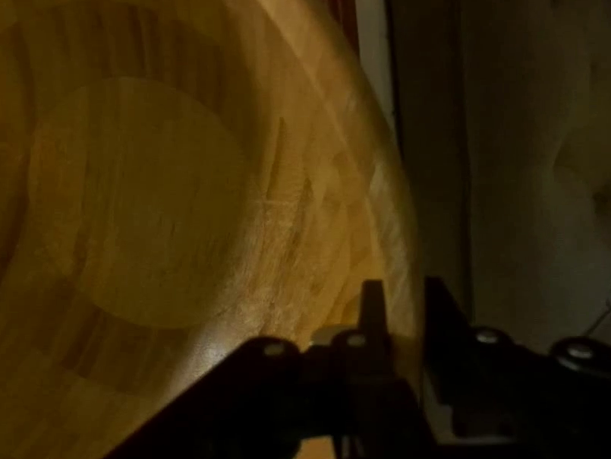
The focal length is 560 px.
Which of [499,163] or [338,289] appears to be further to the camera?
[499,163]

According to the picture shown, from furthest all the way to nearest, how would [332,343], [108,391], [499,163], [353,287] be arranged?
1. [499,163]
2. [108,391]
3. [353,287]
4. [332,343]

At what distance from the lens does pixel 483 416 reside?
11.1cm

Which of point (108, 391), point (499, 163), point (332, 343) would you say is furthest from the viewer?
point (499, 163)

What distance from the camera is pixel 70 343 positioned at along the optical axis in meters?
0.230

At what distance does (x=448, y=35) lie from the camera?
56.1 cm

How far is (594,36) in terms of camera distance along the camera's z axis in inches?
24.82

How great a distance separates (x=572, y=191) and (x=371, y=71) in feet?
0.838

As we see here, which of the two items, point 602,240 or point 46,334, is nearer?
point 46,334

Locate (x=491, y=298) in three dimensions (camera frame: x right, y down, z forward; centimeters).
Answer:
(20.3, 7.5, 60.7)

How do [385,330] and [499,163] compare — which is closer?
[385,330]

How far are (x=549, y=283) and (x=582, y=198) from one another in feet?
0.369

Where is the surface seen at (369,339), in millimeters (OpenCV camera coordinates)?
(15, 25, 128)

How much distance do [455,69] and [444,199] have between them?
0.133 meters

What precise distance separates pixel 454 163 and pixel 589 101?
18.9 centimetres

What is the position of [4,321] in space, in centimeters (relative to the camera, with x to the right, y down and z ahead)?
(-12.6, 3.9, 23.1)

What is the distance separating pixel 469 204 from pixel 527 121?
99mm

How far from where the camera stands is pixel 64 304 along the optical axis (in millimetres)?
233

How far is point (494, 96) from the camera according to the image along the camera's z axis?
55.9cm

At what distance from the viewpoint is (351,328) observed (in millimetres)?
136

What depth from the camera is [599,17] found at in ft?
2.063

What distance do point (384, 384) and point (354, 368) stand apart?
1.4 cm

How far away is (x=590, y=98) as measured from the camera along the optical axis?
641 mm
